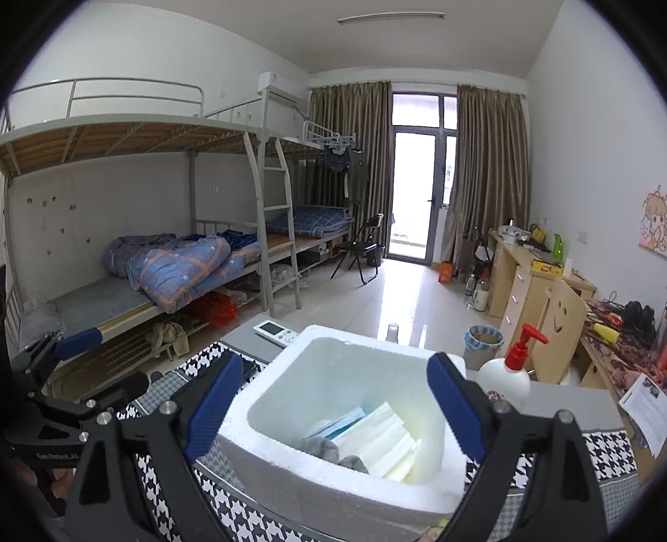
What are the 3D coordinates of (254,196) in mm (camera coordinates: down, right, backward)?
(-1136, -1035, -3089)

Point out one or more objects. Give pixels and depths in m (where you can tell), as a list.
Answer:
- blue face mask (340, 421): 0.267 m
- white foam box (292, 480): 0.127 m
- pump bottle (507, 375): 0.234 m
- grey sock (329, 452)

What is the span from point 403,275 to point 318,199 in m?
1.828

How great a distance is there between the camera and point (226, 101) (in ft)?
7.127

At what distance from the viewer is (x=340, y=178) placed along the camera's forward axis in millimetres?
3633

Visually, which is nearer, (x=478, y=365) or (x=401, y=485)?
(x=401, y=485)

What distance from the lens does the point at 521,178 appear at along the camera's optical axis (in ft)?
8.147

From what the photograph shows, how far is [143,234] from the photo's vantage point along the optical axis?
182.6 centimetres

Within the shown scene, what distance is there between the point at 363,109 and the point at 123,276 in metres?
3.648

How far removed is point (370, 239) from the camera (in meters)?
3.138

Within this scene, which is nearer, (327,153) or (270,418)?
(270,418)

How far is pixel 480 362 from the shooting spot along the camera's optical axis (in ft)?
4.461

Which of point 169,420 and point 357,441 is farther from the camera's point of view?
point 357,441

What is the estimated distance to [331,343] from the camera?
274 mm

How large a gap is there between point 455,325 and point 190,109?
331.0 cm

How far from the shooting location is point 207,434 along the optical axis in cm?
7.1

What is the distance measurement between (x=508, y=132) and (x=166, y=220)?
165.64 inches

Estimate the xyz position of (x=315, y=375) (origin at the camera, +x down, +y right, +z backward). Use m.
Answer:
(0.102, -0.020, -0.273)
